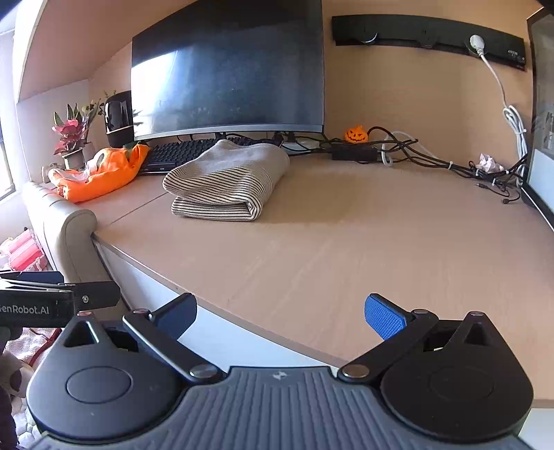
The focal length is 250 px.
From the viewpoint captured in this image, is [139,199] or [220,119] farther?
[220,119]

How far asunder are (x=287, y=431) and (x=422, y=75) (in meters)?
0.674

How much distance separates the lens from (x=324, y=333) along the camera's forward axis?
19.4 cm

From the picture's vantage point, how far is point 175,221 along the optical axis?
1.229 ft

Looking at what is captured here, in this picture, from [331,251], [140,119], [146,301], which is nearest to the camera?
[331,251]

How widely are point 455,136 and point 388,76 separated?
21.7cm

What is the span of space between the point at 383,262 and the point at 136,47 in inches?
37.57

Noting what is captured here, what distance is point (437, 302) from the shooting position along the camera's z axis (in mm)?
206

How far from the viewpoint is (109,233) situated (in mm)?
359

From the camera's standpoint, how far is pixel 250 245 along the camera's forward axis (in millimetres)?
305

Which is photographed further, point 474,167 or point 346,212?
point 474,167

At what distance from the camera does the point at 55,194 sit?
470 mm

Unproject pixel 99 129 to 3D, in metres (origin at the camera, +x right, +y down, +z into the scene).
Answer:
(-0.890, -0.519, 1.007)

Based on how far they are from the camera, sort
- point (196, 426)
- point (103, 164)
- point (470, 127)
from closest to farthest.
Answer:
point (196, 426)
point (470, 127)
point (103, 164)

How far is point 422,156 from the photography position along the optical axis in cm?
48.9

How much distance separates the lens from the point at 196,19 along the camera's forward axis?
1.597 ft

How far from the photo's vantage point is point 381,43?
1.497 feet

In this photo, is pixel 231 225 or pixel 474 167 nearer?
pixel 231 225

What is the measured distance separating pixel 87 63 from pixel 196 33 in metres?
1.003

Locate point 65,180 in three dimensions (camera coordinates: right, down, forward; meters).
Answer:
(-0.532, -0.133, 0.484)

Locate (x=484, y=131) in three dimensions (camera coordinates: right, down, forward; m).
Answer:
(0.496, -0.243, 0.432)

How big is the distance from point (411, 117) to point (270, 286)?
54.6cm

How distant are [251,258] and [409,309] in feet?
0.569
